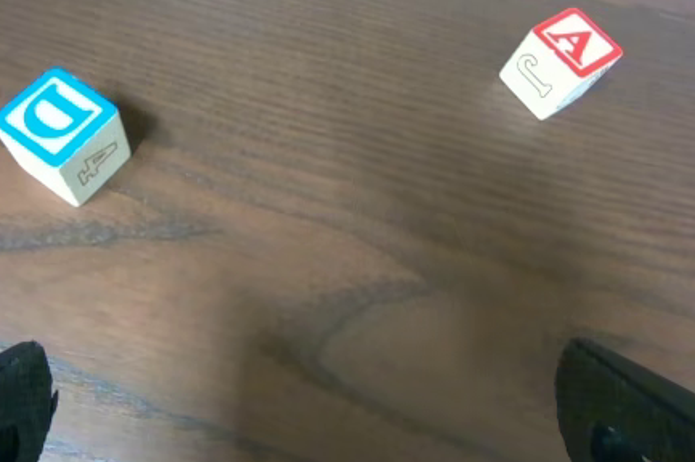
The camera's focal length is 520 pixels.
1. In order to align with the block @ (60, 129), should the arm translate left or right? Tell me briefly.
Going by the photo, left.
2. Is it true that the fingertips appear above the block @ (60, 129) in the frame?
No.
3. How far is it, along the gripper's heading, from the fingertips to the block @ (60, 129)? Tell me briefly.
Approximately 0.087 meters.
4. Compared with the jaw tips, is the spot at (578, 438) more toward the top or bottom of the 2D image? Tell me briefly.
The spot at (578, 438) is nearer the bottom of the 2D image than the jaw tips.
